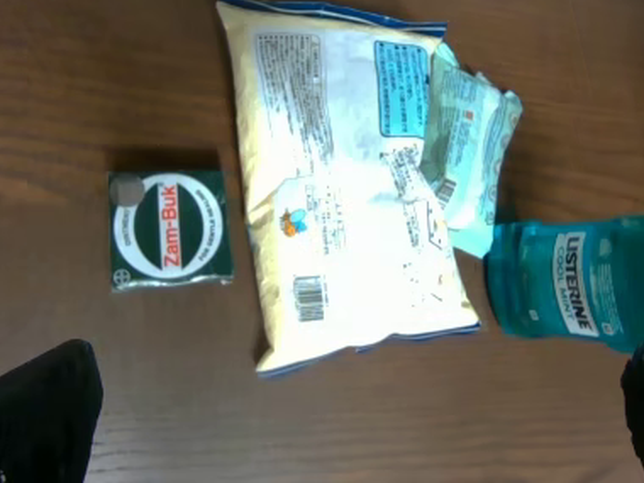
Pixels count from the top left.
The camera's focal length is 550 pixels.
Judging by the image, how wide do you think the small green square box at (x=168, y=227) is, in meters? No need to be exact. 0.06m
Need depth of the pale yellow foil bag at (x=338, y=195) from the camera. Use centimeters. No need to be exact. 31cm
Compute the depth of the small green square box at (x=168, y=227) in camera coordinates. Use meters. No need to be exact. 0.29m
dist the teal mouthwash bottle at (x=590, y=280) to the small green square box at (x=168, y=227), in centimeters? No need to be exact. 23cm
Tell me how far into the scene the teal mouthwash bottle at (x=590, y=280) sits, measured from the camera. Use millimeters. 293mm
